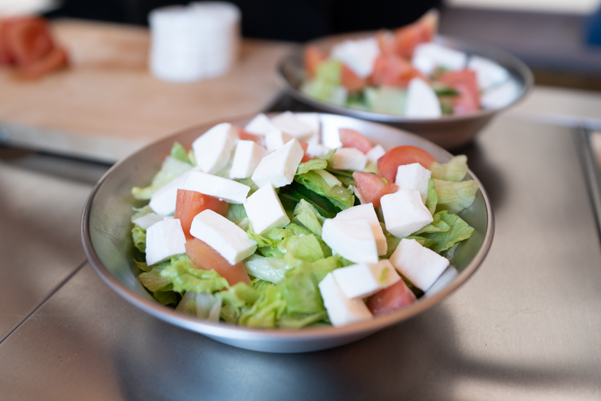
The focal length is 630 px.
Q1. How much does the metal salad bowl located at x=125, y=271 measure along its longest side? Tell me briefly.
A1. Estimated 217 mm.

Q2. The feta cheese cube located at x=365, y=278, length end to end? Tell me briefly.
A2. Approximately 31 mm.

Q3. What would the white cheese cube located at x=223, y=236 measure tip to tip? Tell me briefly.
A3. It comes to about 36 mm.

